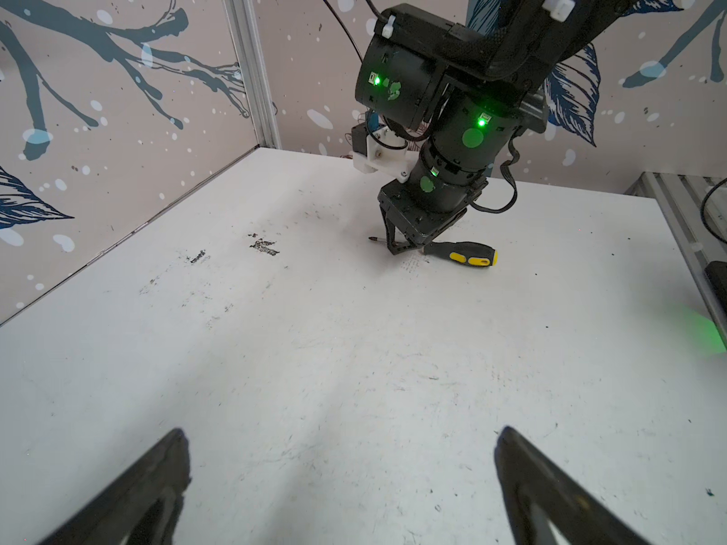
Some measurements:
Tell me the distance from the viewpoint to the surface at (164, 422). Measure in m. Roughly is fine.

0.25

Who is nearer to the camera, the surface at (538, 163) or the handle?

handle

